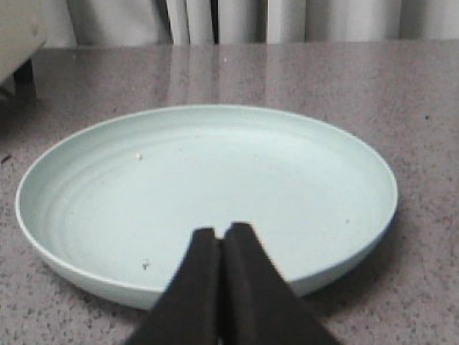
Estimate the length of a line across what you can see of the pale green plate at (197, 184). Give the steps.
Real size ≈ 19.2 cm
Opposite edges: (18, 220), (396, 187)
Size in the image = √((396 - 18)² + (220 - 187)²) = 379 px
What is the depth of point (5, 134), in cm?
43.4
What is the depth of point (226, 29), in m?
0.688
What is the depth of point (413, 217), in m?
0.320
